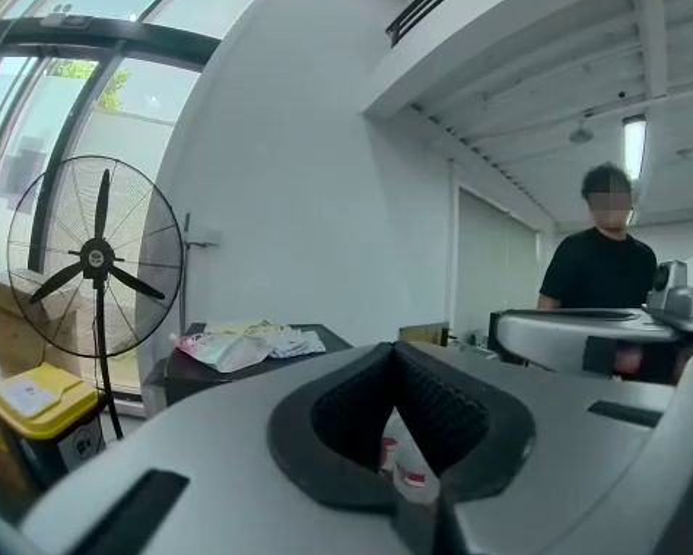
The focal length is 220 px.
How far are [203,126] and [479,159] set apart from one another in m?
2.75

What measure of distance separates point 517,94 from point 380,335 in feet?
7.55

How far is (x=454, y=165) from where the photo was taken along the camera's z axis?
198.0 cm

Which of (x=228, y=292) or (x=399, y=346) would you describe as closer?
(x=399, y=346)

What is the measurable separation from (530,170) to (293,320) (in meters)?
3.34

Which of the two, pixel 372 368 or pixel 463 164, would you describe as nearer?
pixel 372 368

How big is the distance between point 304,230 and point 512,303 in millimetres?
3753

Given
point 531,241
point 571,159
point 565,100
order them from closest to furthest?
1. point 565,100
2. point 571,159
3. point 531,241

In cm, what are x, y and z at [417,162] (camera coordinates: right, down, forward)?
(63.3, -104.2, 175.6)

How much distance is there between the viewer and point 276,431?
53mm

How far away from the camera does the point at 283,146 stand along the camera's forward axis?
121.0 centimetres

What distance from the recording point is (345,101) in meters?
1.34

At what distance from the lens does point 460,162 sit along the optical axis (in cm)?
203.8

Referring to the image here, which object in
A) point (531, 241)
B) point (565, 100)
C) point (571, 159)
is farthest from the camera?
point (531, 241)

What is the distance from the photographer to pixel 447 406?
67 millimetres

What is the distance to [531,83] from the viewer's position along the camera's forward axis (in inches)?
35.63

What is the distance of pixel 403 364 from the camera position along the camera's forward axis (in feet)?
0.33

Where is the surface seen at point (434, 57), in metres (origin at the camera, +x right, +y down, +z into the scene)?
(0.452, -1.245, 0.812)

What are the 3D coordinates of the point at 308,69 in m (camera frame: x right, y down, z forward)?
(-0.343, -1.455, 1.176)

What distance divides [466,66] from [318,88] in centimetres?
111.3

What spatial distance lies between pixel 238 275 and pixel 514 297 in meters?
4.09

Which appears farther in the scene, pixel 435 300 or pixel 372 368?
pixel 435 300

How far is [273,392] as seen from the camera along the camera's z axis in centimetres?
6.9
